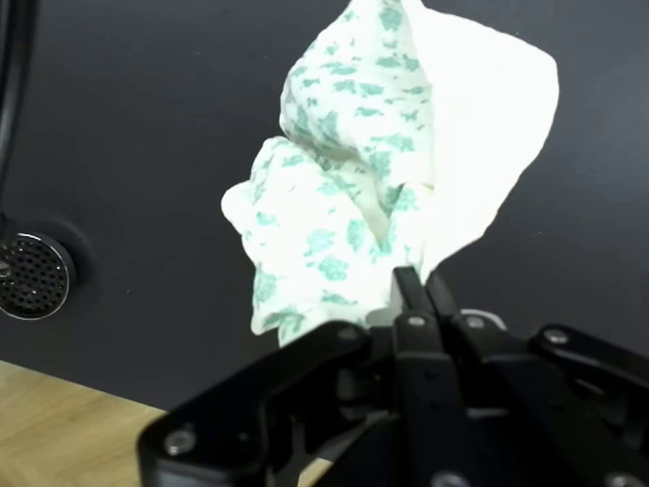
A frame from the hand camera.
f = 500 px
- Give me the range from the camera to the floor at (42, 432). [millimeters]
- 1386 mm
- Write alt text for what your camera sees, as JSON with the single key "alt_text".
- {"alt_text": "A black robotic gripper reaches toward a crumpled white cloth with a green pattern on a black surface, with a round perforated metal object at the left."}
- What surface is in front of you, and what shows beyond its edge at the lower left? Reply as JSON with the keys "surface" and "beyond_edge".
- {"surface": "smooth black surface", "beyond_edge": "light wood-look floor"}
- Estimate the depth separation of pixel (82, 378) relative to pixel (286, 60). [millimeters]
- 83 mm
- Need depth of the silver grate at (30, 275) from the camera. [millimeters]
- 503 mm
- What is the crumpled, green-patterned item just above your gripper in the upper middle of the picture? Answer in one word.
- Cloth
